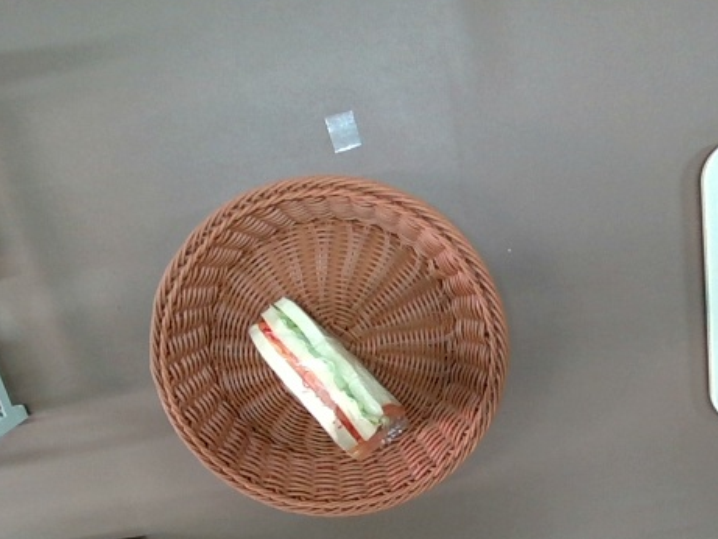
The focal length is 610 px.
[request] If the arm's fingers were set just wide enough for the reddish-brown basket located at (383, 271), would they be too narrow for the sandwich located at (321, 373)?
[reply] no
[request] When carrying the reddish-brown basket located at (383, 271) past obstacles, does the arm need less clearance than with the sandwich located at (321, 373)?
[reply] no
